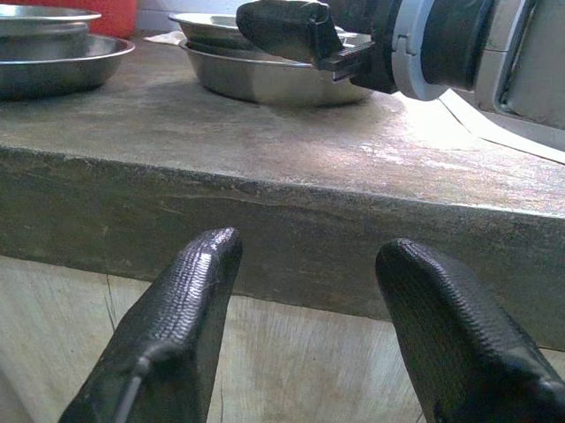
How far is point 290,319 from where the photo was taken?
23.1cm

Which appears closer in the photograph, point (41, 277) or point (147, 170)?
point (147, 170)

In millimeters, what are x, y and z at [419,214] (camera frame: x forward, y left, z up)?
(155, -57, -2)

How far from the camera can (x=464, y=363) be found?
0.201ft

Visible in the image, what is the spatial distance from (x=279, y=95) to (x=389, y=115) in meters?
0.085

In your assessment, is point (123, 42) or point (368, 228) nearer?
point (368, 228)

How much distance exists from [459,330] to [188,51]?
10.66 inches

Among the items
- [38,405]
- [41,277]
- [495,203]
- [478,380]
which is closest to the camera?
[478,380]

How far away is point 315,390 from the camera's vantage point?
0.885ft

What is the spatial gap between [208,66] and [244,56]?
0.096 feet

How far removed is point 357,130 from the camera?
232mm

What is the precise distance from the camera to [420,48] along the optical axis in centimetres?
16.2

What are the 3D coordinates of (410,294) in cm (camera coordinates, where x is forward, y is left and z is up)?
(8.3, -2.9, -2.0)

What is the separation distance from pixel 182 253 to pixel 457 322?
58mm

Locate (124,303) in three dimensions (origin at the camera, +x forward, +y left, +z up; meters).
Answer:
(0.243, 0.112, -0.064)

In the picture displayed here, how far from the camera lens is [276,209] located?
0.540ft

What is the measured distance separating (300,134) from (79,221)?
0.434ft

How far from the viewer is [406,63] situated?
167 millimetres

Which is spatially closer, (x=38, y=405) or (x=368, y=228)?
(x=368, y=228)

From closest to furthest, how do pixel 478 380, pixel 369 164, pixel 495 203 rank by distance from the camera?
pixel 478 380 → pixel 495 203 → pixel 369 164

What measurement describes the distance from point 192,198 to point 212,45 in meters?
0.146

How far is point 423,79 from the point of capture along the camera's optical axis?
17.7 cm

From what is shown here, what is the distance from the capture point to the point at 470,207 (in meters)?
0.153
